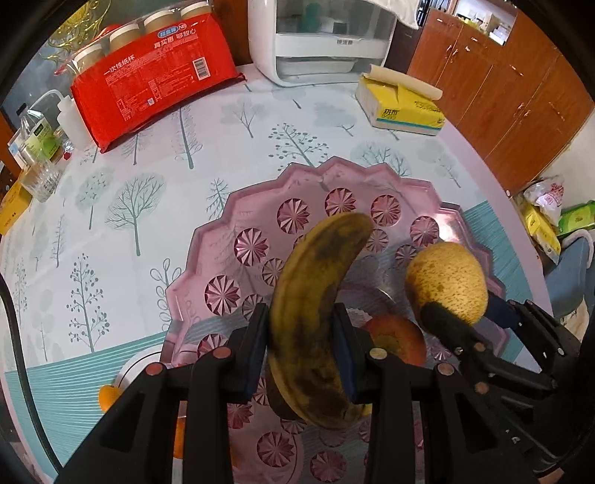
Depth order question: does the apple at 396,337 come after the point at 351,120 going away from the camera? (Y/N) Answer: N.
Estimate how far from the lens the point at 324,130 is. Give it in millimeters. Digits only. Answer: 297
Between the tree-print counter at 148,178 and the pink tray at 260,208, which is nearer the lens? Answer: pink tray
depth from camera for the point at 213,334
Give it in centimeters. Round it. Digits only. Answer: 15
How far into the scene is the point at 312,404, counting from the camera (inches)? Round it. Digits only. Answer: 4
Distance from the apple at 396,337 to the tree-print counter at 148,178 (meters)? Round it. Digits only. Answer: 0.33
